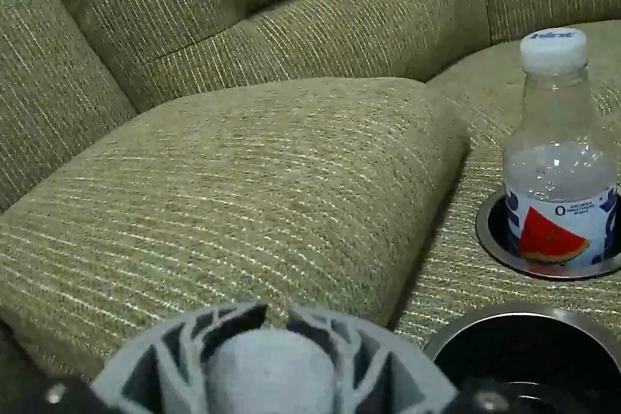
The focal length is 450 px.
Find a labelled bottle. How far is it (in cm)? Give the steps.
Pixel: (561, 157)
Endpoints: (503, 148), (613, 146)
Apparent span = √((613 − 503)² + (148 − 146)²) = 110 px
Actual span ≈ 6.2 cm
Depth = focal length × actual span ÷ apparent span = 450 × 6.2 ÷ 110 = 25.4 cm
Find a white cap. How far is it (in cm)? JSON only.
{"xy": [272, 381], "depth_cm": 9.3}
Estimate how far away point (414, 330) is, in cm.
25.4
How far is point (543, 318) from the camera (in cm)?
23.0
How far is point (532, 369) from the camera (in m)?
0.23
